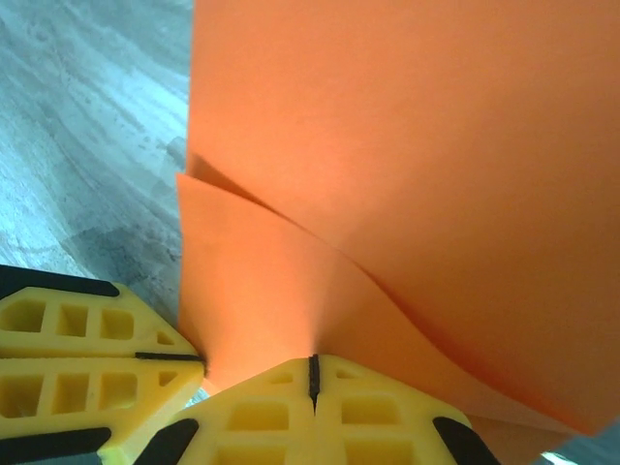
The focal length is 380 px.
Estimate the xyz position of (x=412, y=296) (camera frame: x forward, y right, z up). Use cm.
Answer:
(7.1, 1.9, -1.2)

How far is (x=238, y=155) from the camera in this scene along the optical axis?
85 millimetres

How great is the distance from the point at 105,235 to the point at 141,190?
0.139ft

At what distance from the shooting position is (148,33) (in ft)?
0.292

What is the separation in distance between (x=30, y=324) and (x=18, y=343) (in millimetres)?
14

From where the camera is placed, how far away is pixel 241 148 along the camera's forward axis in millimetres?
84

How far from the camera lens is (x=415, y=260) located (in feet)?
0.223

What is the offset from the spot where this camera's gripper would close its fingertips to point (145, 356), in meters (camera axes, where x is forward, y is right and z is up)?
(0.026, -0.054, -0.004)

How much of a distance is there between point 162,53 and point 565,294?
0.095 metres

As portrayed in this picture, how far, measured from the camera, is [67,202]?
6.17 inches

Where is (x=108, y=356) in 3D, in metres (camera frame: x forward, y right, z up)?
(0.114, -0.062, -0.037)

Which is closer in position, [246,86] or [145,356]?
[246,86]

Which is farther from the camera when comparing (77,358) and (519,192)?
(77,358)

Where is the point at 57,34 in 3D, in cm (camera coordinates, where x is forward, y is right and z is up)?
(11.3, -7.7, 6.0)

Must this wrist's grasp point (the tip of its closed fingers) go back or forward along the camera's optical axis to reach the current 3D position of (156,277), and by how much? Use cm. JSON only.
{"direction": "forward", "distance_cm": 3.9}

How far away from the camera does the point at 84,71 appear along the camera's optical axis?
11.2 cm

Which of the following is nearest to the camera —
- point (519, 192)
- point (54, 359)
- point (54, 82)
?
point (519, 192)

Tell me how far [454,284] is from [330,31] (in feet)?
0.156

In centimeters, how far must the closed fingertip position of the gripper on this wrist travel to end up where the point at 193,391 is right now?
6.2

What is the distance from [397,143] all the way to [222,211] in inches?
1.99

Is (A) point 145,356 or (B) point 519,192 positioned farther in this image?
(A) point 145,356

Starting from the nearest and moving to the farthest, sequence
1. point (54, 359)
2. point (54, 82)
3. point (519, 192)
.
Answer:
point (519, 192), point (54, 359), point (54, 82)

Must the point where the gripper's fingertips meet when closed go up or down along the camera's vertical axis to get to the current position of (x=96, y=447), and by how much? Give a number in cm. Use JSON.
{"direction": "down", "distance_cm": 2.0}

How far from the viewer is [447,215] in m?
0.061

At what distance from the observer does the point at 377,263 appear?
7.3 cm

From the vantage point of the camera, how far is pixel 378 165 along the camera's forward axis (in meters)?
0.066

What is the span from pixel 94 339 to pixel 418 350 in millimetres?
96
